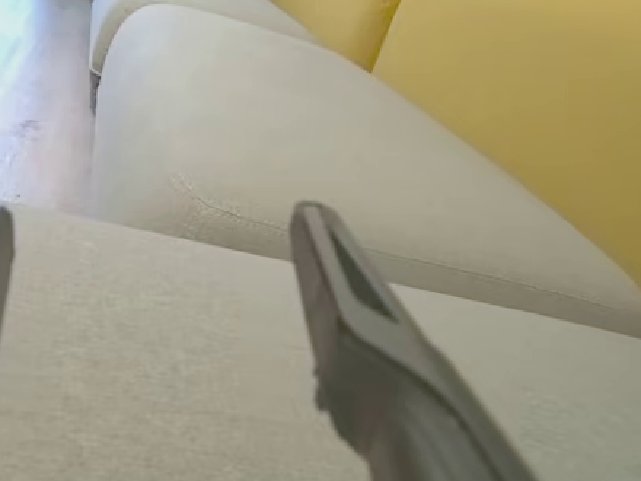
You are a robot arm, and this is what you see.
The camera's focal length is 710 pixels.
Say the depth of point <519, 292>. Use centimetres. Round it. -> I'd say 74 cm.
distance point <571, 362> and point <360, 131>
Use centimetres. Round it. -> Roughly 50 cm.
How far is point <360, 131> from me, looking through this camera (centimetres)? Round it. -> Maybe 93 cm.
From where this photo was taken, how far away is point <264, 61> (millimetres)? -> Roughly 1153 mm from the viewpoint.
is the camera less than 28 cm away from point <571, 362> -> nope
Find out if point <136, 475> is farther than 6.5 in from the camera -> yep
